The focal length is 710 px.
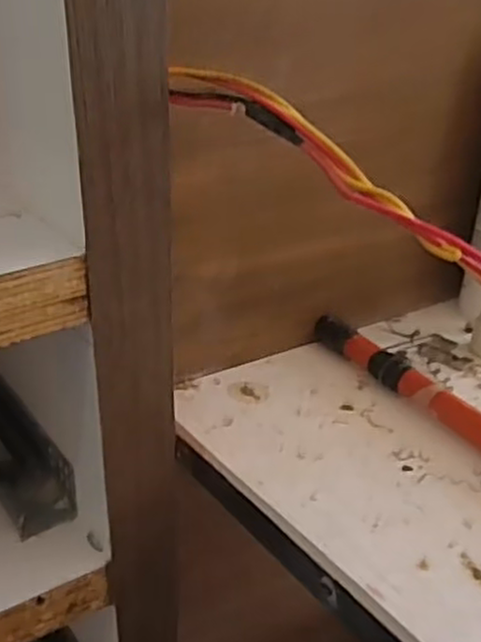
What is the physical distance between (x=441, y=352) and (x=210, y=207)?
22.7 cm

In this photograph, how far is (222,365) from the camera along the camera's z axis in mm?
555

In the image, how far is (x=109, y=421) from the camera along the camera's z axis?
0.40 meters

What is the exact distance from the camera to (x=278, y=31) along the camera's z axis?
1.528ft

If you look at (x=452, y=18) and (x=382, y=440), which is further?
(x=452, y=18)

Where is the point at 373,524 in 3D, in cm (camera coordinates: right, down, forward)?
(7.2, 11.6, 41.1)

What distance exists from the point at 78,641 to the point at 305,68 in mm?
487

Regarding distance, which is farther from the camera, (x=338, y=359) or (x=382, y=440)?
(x=338, y=359)

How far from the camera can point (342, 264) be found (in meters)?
0.59

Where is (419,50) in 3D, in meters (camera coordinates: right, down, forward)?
(0.121, -0.190, 0.549)

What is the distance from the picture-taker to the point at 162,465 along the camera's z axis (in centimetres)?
43.5

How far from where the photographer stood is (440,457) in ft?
1.54

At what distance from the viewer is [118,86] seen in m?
0.32

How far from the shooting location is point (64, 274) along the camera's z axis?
0.34 metres

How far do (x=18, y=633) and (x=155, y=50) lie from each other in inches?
13.72

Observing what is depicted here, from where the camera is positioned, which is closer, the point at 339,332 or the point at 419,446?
the point at 419,446

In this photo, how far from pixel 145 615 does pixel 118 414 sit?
17.1 centimetres

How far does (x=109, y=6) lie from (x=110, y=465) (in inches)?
9.64

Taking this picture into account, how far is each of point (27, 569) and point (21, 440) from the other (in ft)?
0.37

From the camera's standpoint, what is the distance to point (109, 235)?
35.0 centimetres

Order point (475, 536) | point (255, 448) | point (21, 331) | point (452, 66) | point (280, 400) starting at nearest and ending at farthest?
1. point (21, 331)
2. point (475, 536)
3. point (255, 448)
4. point (280, 400)
5. point (452, 66)

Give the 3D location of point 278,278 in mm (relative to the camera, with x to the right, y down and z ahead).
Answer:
(24, -30, 554)

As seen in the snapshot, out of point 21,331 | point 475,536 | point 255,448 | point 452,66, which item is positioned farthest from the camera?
point 452,66
